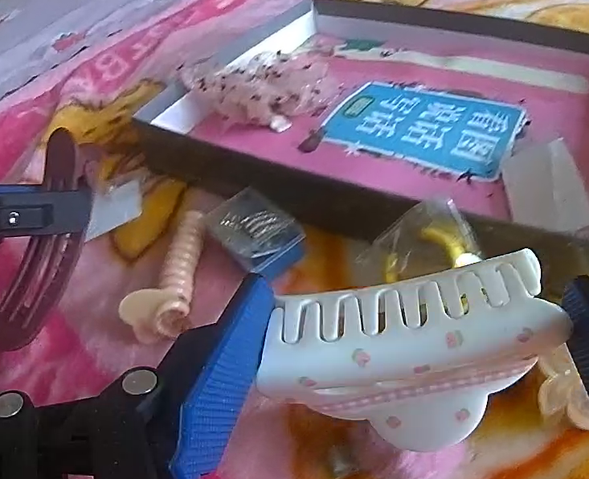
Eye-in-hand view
Looking through the camera, the spot at pixel <283, 158> is about 30.7 cm away.
The distance separating the spot at pixel <283, 158> and the spot at pixel <359, 57> is roughly 14.4 cm.
The distance between the lens and the spot at pixel <77, 27> is 61.8 cm.
The distance from the camera to the spot at pixel <359, 57> is 39.0 cm.
